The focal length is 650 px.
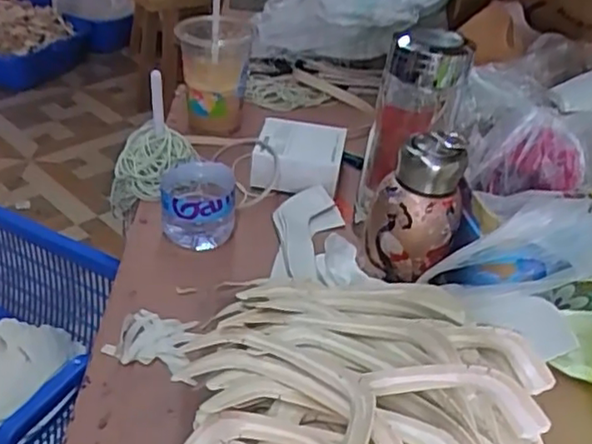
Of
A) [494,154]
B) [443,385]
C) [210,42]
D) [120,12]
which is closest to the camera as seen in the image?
[443,385]

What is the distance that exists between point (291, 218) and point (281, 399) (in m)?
0.301

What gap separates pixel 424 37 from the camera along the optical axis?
54.8cm

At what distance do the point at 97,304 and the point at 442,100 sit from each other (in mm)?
459

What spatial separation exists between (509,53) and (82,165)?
1800 mm

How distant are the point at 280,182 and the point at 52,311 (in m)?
0.362

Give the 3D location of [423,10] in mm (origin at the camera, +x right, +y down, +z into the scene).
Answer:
(158, -265, 870)

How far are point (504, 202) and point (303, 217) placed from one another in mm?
189

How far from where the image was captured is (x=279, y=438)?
0.368 meters

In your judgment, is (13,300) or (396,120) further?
(13,300)

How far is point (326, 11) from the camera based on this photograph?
0.814 meters

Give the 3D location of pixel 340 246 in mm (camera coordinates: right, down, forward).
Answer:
(39, 22, 593)

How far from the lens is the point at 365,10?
81.4cm

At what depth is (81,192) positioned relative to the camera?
6.467 ft

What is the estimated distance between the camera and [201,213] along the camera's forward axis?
0.581m

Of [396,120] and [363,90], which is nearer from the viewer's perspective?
[396,120]

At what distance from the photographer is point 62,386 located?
21.71 inches

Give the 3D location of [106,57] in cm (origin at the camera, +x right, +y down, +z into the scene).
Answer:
(-81.1, -70.5, 275.9)

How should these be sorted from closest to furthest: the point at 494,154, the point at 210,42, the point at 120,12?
the point at 494,154 < the point at 210,42 < the point at 120,12

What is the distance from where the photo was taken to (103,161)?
2245mm

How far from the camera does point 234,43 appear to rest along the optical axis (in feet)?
2.473

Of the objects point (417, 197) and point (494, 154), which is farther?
point (494, 154)

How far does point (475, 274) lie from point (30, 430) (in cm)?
39.8
